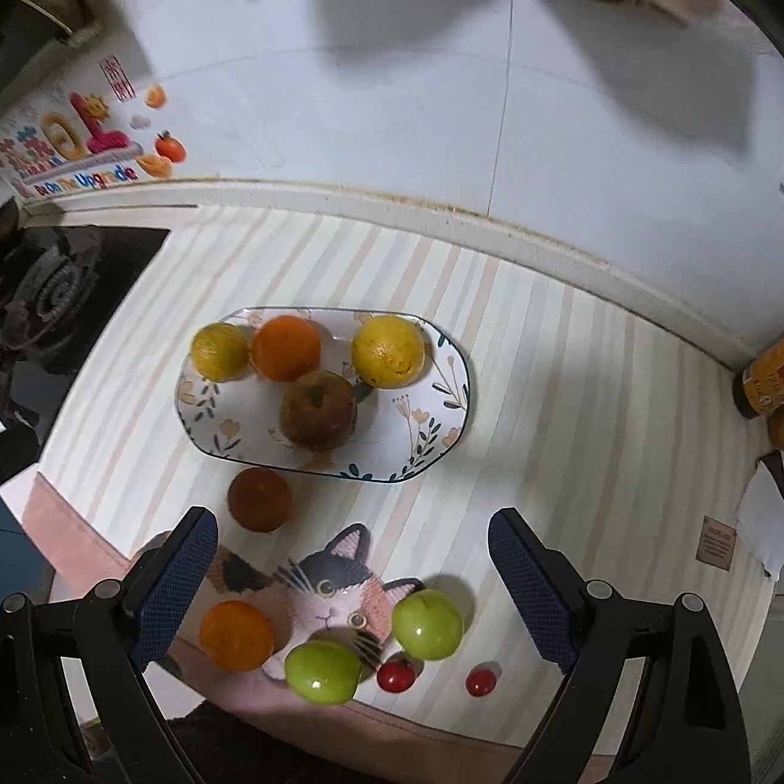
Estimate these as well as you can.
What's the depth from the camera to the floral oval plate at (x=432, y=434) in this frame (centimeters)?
about 31.1 cm
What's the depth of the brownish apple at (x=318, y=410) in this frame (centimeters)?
about 28.0 cm
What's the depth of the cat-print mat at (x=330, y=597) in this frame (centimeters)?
about 28.9 cm
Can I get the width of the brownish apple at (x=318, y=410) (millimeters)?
about 60 mm
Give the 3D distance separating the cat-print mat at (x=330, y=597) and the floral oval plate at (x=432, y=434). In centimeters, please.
about 16.5 cm
